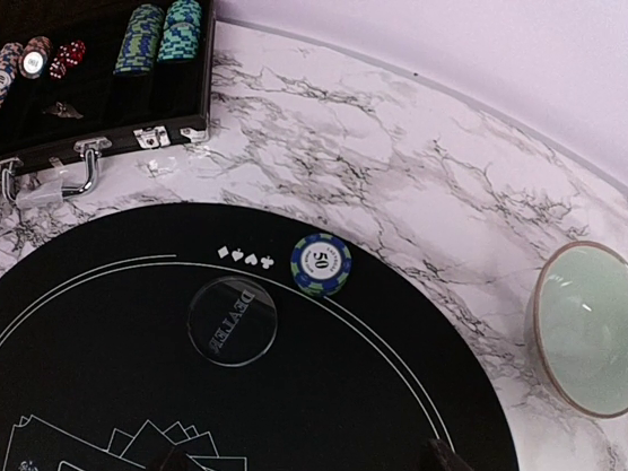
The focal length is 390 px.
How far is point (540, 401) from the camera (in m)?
0.241
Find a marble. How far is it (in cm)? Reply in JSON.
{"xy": [337, 144], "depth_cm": 32.0}
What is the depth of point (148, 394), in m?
0.238
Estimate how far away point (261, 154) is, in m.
0.314
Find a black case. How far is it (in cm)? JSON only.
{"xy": [123, 110], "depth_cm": 30.3}
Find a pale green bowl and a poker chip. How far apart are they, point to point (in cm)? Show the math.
Pale green bowl: at (593, 322), depth ≈ 23.4 cm
Poker chip: at (322, 260), depth ≈ 25.8 cm
Difference in the image plane ≈ 21.0 cm
Depth difference = 25.8 - 23.4 = 2.4 cm
Total distance = √(difference in the image plane² + depth difference²) = √(21.0² + 2.4²) = 21.1 cm
